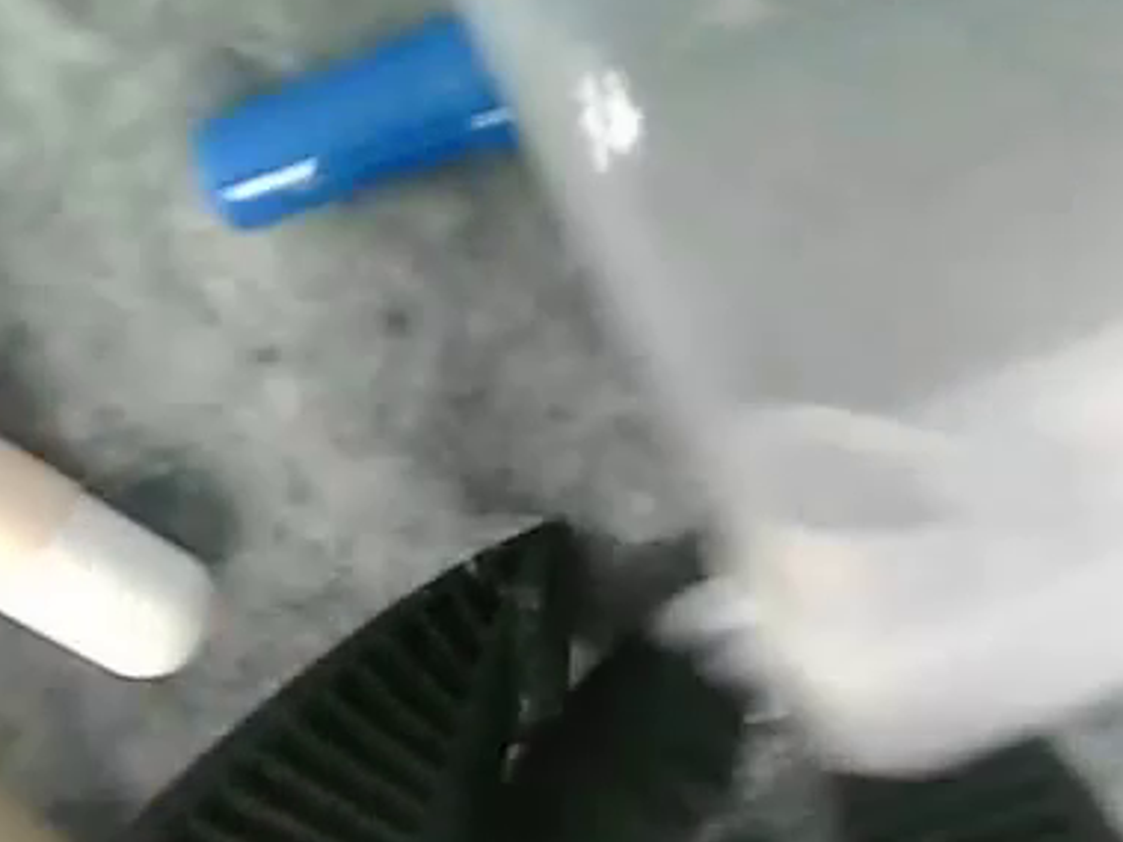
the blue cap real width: 1.1 centimeters.
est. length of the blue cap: 2.6 centimeters.
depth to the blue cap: 11.1 centimeters.
